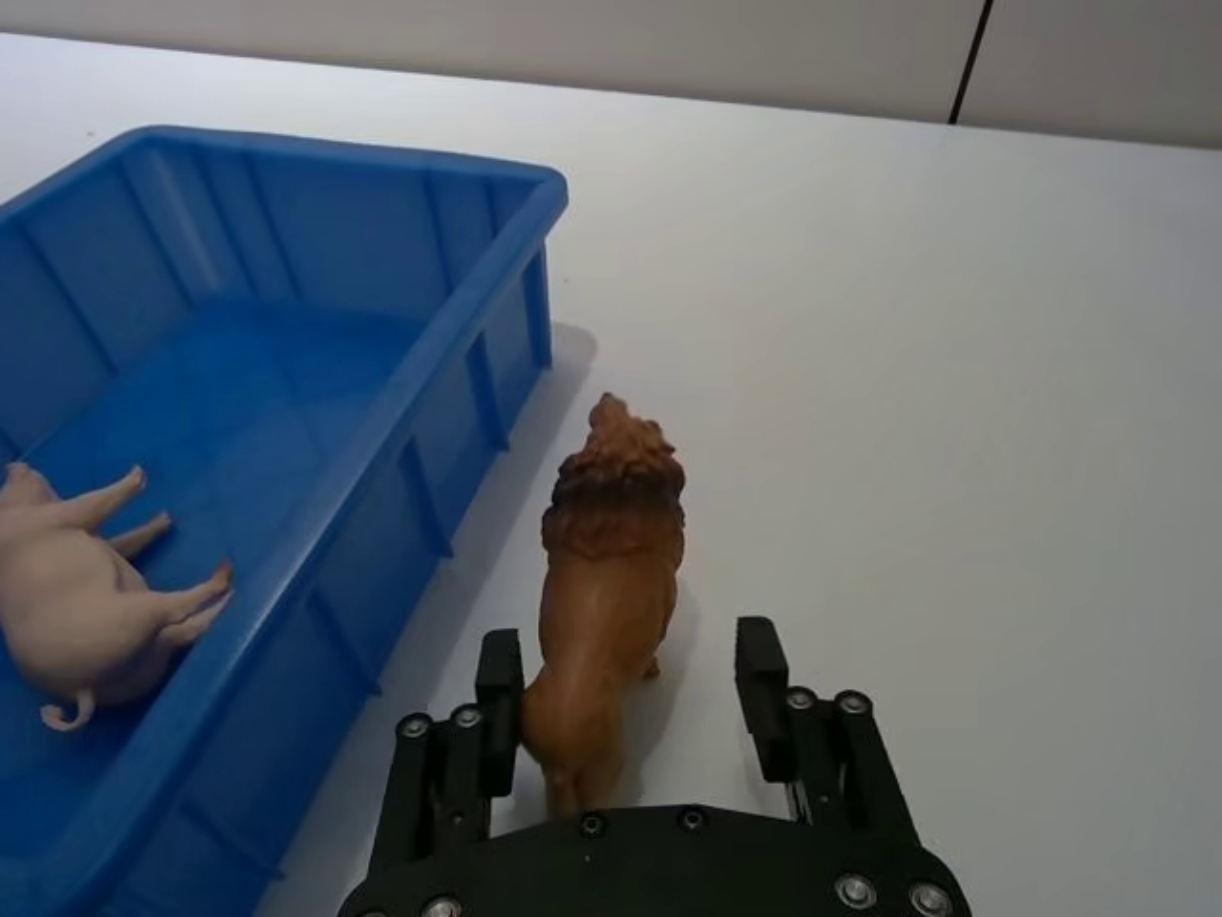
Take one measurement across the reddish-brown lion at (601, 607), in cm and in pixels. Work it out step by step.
Actual size ≈ 3.1 cm
Opposite edges: (541, 601), (672, 615)
Size in the image = sqrt((672 - 541)^2 + (615 - 601)^2) = 132 px
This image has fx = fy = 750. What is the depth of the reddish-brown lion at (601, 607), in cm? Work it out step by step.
Depth = focal length * actual size / size in the image = 750 * 3.1 / 132 = 17.6 cm
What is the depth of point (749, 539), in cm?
23.9
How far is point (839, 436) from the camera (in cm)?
27.0
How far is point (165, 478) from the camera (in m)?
0.26
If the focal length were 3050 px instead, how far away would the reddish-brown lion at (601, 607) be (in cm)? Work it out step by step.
Depth = focal length * actual size / size in the image = 3050 * 3.1 / 132 = 71.6 cm
